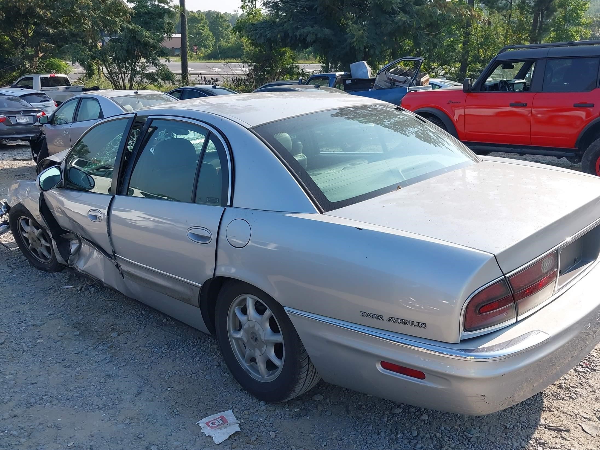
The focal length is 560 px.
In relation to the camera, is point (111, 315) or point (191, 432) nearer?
point (191, 432)

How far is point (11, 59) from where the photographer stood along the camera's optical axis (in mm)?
26720

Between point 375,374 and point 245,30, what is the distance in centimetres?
2389

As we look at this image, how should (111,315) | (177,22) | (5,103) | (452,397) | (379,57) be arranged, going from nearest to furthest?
(452,397) → (111,315) → (5,103) → (379,57) → (177,22)

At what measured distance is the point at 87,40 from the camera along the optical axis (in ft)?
84.1

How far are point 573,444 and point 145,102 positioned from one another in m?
8.87

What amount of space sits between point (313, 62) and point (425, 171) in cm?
4076

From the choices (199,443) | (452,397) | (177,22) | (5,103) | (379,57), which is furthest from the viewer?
(177,22)

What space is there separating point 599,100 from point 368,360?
6.85 metres

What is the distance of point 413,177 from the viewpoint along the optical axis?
10.3 feet

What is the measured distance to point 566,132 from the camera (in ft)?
26.3

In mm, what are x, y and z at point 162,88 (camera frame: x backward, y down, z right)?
(-27310, -6546, -6614)

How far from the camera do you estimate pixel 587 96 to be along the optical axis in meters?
7.74

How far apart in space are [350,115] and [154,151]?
1.28m

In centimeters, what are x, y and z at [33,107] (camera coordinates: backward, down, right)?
(-1348, -276, -629)

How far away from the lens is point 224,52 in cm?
6173

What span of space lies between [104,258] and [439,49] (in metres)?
22.6

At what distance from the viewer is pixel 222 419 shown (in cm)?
300

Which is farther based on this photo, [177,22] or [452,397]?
[177,22]

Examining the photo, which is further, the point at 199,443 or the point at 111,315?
the point at 111,315

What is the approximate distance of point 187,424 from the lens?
2.98 meters

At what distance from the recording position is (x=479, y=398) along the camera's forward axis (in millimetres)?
2217

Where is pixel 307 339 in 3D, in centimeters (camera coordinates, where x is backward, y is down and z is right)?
(-266, 55, 4)
